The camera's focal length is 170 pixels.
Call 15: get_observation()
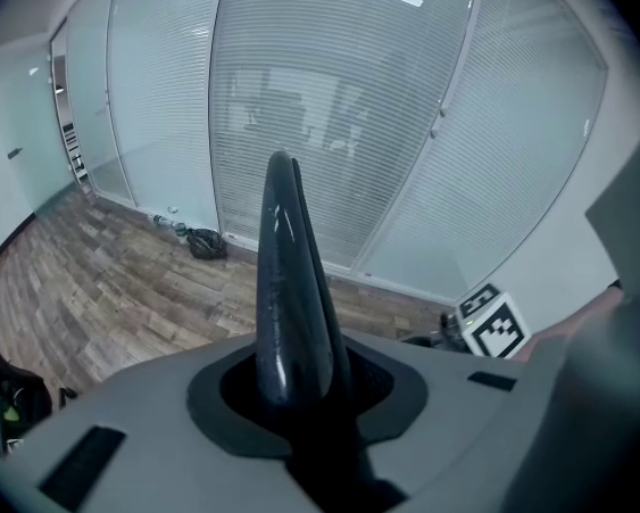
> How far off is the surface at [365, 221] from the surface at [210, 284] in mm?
1116
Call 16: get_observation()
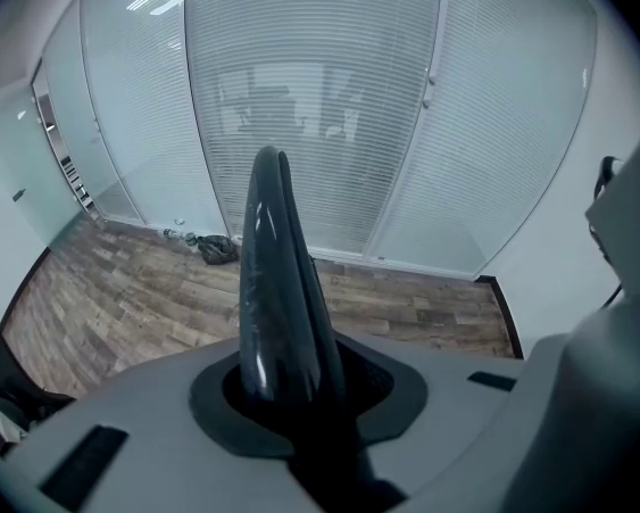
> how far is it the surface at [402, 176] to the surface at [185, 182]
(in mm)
1382
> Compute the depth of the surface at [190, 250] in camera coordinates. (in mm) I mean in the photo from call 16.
1261
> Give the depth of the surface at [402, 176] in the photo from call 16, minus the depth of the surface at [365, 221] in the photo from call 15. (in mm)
-222
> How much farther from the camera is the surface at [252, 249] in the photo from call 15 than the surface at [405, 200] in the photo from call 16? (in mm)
406
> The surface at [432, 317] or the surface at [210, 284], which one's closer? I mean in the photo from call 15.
surface at [210, 284]
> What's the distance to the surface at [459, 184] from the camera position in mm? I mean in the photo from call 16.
801
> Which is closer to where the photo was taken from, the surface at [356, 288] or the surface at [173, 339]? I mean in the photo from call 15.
surface at [173, 339]
